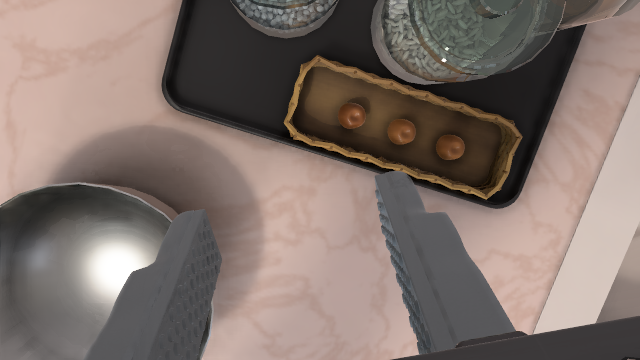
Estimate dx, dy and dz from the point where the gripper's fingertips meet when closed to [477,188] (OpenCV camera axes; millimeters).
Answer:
(130, -6, 219)

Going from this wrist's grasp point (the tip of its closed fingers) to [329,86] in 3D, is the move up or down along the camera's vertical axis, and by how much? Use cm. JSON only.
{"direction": "up", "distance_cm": 8.3}

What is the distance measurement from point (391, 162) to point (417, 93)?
0.054 m

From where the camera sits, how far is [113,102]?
0.362 metres

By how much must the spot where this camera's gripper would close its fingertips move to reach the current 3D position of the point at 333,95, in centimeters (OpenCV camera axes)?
(1.8, -7.7, 21.0)

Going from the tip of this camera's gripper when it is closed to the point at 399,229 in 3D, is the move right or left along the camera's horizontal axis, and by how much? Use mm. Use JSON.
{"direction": "right", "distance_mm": 27}

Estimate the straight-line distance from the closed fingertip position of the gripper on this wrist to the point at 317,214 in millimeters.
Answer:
235

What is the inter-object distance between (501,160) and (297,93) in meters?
0.164

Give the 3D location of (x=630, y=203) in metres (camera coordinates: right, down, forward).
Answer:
(0.258, 0.020, 0.396)

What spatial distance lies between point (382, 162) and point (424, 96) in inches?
2.23

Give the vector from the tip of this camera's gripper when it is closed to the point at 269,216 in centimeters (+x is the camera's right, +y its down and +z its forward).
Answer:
(-3.3, 1.7, 23.2)

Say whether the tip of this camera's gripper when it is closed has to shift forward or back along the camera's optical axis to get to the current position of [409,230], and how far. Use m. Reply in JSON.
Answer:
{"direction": "back", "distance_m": 0.039}

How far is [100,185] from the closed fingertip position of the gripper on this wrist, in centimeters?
20.1

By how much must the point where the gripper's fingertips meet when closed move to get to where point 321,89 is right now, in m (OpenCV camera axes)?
(0.009, -0.081, 0.209)

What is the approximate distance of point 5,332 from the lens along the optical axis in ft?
1.136

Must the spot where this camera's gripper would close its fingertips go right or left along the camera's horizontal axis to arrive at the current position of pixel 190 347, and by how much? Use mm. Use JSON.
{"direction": "left", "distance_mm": 24}

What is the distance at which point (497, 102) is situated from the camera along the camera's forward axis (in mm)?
374

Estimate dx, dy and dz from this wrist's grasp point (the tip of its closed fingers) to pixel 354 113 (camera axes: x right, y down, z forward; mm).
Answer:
(33, -61, 198)

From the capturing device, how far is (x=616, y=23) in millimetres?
372

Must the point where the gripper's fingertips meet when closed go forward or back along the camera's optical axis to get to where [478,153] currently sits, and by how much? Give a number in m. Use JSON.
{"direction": "forward", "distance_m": 0.224}
